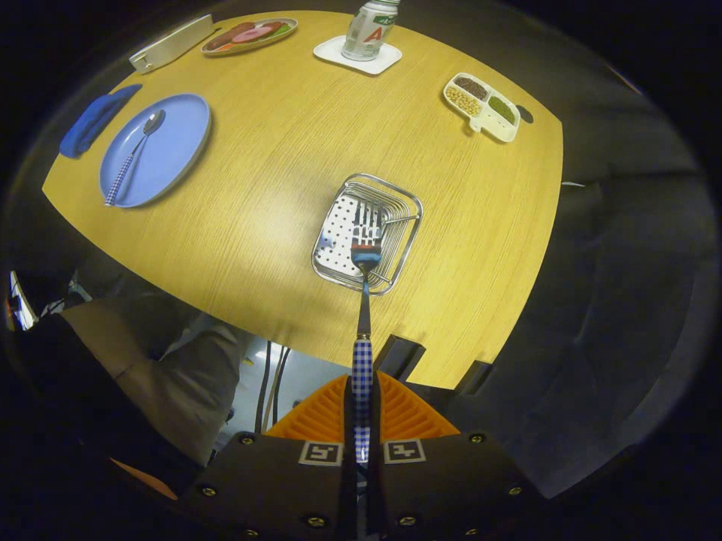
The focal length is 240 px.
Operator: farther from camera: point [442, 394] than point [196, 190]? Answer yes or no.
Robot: Yes.
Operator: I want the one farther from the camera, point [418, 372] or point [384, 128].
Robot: Point [418, 372].
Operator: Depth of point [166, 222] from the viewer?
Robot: 23.3 centimeters.
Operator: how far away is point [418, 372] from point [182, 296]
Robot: 35.1 centimeters.
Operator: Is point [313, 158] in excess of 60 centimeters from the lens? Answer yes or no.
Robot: No.
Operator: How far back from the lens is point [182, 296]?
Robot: 24.7 centimeters.
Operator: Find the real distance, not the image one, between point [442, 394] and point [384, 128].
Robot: 52.0 centimeters.
